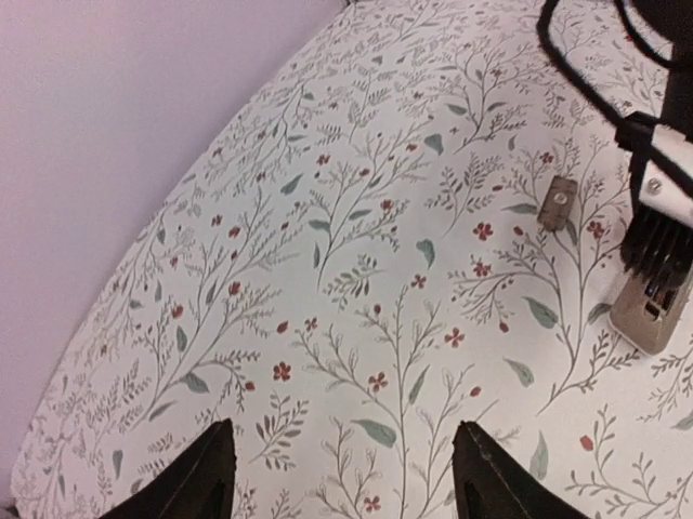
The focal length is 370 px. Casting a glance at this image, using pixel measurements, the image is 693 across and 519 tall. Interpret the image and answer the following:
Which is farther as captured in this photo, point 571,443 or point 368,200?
point 368,200

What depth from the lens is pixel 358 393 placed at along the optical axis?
252 mm

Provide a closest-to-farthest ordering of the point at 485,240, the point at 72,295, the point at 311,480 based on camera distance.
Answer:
the point at 311,480
the point at 485,240
the point at 72,295

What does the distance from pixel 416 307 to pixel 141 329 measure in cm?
29.8

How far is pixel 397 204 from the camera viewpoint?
0.331 metres

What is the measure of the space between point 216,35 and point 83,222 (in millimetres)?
349

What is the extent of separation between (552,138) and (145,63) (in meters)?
0.515

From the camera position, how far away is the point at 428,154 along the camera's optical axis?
1.158 ft

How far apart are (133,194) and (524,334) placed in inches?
19.63

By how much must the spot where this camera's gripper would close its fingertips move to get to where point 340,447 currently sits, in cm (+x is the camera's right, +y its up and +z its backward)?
(-0.2, -8.2, -14.0)

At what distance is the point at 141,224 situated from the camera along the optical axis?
18.83 inches

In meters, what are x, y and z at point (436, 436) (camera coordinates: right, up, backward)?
(0.061, -0.119, -0.216)

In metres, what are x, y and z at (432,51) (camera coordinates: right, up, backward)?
(0.127, 0.290, -0.464)

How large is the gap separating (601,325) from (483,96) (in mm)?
282

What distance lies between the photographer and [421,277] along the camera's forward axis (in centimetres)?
28.4

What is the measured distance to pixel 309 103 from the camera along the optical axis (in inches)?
19.19

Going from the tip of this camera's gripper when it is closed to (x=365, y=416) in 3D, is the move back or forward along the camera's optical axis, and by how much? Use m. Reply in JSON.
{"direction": "forward", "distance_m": 0.147}

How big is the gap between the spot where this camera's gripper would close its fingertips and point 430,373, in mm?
162

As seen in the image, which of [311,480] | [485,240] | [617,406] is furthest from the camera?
[485,240]

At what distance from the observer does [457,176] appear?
325mm

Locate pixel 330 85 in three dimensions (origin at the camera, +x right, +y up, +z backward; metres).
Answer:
(-0.018, 0.243, -0.495)

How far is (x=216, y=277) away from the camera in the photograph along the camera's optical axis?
0.364 metres

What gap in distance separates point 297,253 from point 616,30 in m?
0.550

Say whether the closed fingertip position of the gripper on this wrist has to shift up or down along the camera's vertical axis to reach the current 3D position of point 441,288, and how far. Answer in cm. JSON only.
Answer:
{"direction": "up", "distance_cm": 2.6}

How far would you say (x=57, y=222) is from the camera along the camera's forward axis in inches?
14.68

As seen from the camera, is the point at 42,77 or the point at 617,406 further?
the point at 42,77

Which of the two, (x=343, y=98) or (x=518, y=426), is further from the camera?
(x=343, y=98)
